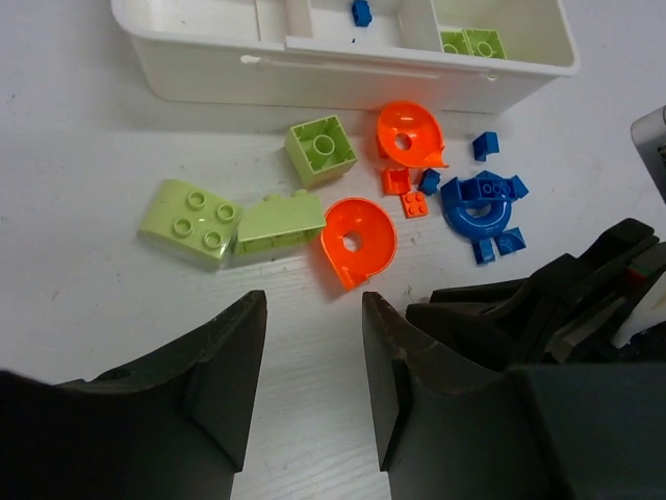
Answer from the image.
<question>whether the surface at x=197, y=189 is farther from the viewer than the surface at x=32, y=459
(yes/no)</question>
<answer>yes</answer>
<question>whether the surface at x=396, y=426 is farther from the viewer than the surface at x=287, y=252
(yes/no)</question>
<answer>no</answer>
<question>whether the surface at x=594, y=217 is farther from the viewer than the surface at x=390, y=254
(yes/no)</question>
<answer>yes</answer>
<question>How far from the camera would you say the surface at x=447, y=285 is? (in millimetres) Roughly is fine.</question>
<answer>approx. 268 millimeters</answer>
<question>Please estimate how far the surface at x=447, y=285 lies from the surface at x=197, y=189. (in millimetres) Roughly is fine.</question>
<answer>approx. 166 millimeters</answer>
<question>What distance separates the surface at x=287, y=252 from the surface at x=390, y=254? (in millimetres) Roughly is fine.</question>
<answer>approx. 60 millimeters</answer>
